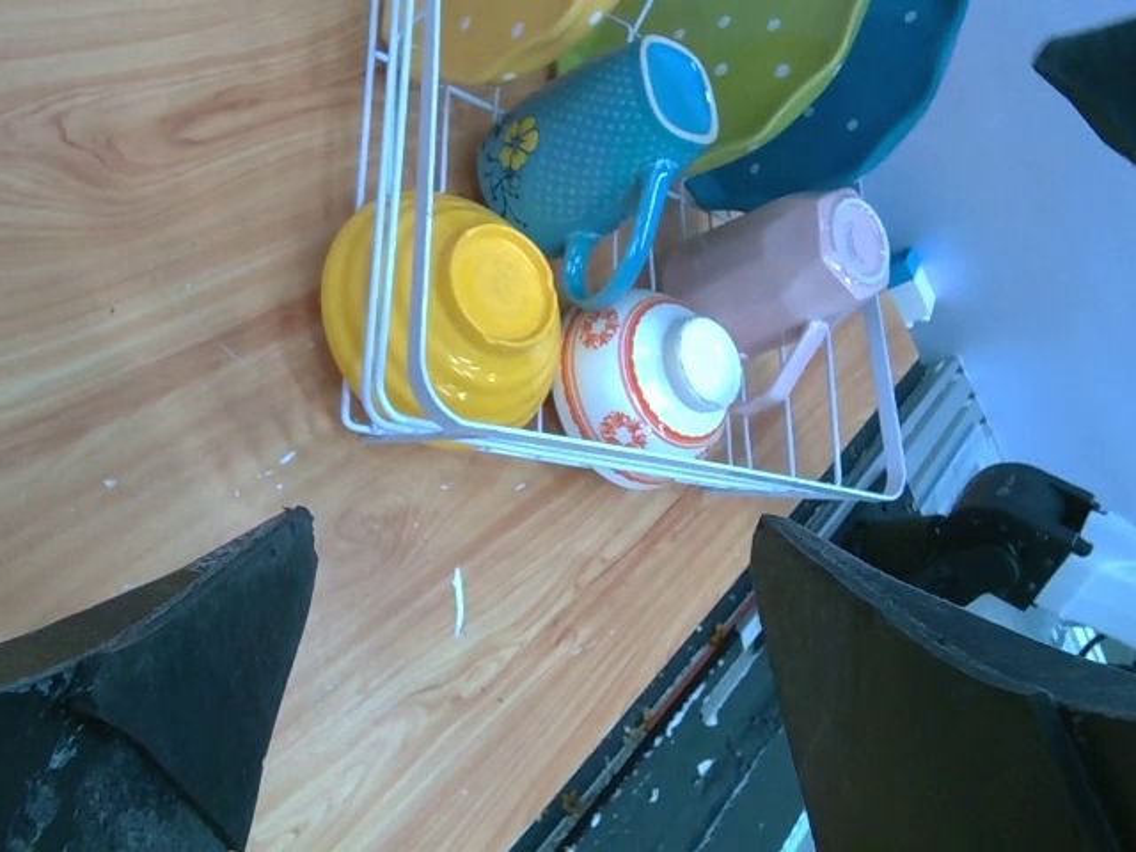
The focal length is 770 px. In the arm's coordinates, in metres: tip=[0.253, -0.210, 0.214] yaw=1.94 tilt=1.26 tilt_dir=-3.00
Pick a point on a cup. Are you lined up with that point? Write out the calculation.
Cup: at (773, 274)
Spot straight below the gripper: (237, 596)
Error right in the picture: about 0.223 m
Error up in the picture: about 0.172 m
Picture right, in the arm's axes = (cos(yaw), sin(yaw)) = (cos(1.94), sin(1.94)) = (-0.361, 0.933)
Picture up, in the arm's axes = (-sin(yaw), cos(yaw)) = (-0.933, -0.361)
Move = error right * picture right + error up * picture up = 0.223 * (-0.361, 0.933) + 0.172 * (-0.933, -0.361) = (-0.241, 0.146) m
Target = tip + move = (0.253, -0.210) + (-0.241, 0.146) = (0.012, -0.064) m
Distance to move = sqrt((-0.241)^2 + 0.146^2) = 0.282 m
Lined up (within 0.02 m)? 0.282 >= 0.02, so no
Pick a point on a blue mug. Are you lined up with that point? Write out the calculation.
Blue mug: at (590, 149)
Spot straight below the gripper: (237, 596)
Error right in the picture: about 0.106 m
Error up in the picture: about 0.200 m
Picture right, in the arm's axes = (cos(yaw), sin(yaw)) = (cos(1.94), sin(1.94)) = (-0.361, 0.933)
Picture up, in the arm's axes = (-sin(yaw), cos(yaw)) = (-0.933, -0.361)
Move = error right * picture right + error up * picture up = 0.106 * (-0.361, 0.933) + 0.200 * (-0.933, -0.361) = (-0.225, 0.027) m
Target = tip + move = (0.253, -0.210) + (-0.225, 0.027) = (0.028, -0.183) m
Distance to move = sqrt((-0.225)^2 + 0.027^2) = 0.227 m
Lined up (within 0.02 m)? 0.227 >= 0.02, so no
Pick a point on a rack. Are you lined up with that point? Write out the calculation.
Rack: at (371, 403)
Spot straight below the gripper: (237, 596)
Error right in the picture: about 0.029 m
Error up in the picture: about 0.073 m
Picture right, in the arm's axes = (cos(yaw), sin(yaw)) = (cos(1.94), sin(1.94)) = (-0.361, 0.933)
Picture up, in the arm's axes = (-sin(yaw), cos(yaw)) = (-0.933, -0.361)
Move = error right * picture right + error up * picture up = 0.029 * (-0.361, 0.933) + 0.073 * (-0.933, -0.361) = (-0.079, 0.001) m
Target = tip + move = (0.253, -0.210) + (-0.079, 0.001) = (0.174, -0.209) m
Distance to move = sqrt((-0.079)^2 + 0.001^2) = 0.079 m
Lined up (within 0.02 m)? 0.079 >= 0.02, so no
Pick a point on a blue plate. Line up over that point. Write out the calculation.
Blue plate: at (836, 142)
Spot straight below the gripper: (237, 596)
Error right in the picture: about 0.276 m
Error up in the picture: about 0.270 m
Picture right, in the arm's axes = (cos(yaw), sin(yaw)) = (cos(1.94), sin(1.94)) = (-0.361, 0.933)
Picture up, in the arm's axes = (-sin(yaw), cos(yaw)) = (-0.933, -0.361)
Move = error right * picture right + error up * picture up = 0.276 * (-0.361, 0.933) + 0.270 * (-0.933, -0.361) = (-0.352, 0.160) m
Target = tip + move = (0.253, -0.210) + (-0.352, 0.160) = (-0.099, -0.050) m
Distance to move = sqrt((-0.352)^2 + 0.160^2) = 0.387 m
Lined up already (within 0.02 m)? 0.387 >= 0.02, so no
